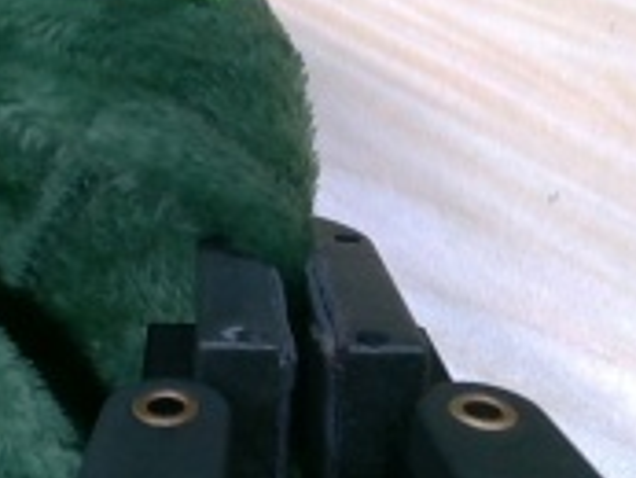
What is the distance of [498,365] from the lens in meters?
0.163

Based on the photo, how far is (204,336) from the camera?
0.075 metres

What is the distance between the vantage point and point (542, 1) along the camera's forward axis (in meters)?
0.209

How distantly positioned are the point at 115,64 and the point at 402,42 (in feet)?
0.412

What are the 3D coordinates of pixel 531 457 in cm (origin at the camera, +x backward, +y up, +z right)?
(-6.6, -1.7, 1.6)

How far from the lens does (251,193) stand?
0.092 metres

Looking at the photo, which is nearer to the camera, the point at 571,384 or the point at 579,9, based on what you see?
the point at 571,384

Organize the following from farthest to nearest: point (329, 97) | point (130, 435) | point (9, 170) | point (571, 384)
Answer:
point (329, 97) → point (571, 384) → point (9, 170) → point (130, 435)

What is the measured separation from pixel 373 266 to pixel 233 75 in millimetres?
28

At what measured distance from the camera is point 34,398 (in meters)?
0.093

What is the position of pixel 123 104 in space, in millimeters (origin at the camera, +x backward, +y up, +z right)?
(-89, 15, -22)

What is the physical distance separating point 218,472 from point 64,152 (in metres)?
0.045

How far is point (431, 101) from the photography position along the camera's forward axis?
0.195 metres

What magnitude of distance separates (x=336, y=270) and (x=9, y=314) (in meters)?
0.050

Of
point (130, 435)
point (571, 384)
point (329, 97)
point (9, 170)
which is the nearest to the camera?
point (130, 435)

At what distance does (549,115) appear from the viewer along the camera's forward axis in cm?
19.2

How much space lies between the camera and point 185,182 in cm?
9.0

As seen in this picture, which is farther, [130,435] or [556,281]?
[556,281]

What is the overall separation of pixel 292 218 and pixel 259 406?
27 mm

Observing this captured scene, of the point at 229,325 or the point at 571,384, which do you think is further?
the point at 571,384

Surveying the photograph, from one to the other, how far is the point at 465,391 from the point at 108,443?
0.105ft

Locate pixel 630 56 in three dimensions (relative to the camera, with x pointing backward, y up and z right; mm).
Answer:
(-200, 43, 72)

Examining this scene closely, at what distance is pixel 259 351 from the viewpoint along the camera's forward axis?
0.244 feet
